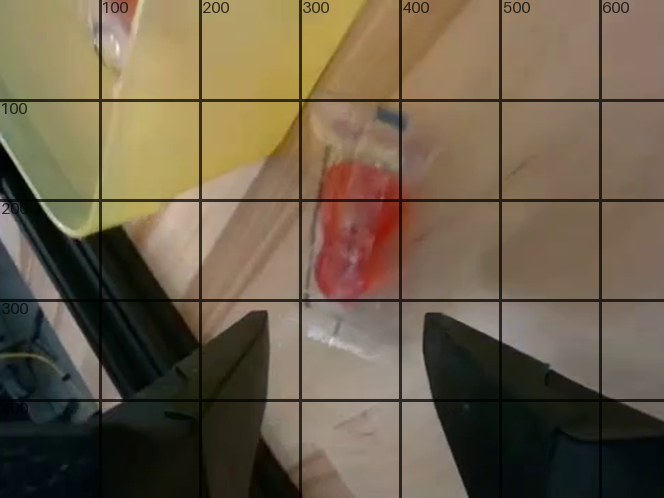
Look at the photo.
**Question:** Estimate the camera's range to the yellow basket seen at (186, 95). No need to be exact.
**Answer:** 4 in

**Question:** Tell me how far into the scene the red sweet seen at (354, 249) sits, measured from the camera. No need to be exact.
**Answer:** 5 in

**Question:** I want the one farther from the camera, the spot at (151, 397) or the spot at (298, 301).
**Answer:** The spot at (298, 301)

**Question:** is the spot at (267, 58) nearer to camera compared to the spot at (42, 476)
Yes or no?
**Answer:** No

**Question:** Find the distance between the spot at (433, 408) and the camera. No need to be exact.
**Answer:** 6 in

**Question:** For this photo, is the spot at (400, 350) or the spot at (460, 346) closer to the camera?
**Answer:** The spot at (460, 346)

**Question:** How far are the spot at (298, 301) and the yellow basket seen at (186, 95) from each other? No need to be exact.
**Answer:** 4 in

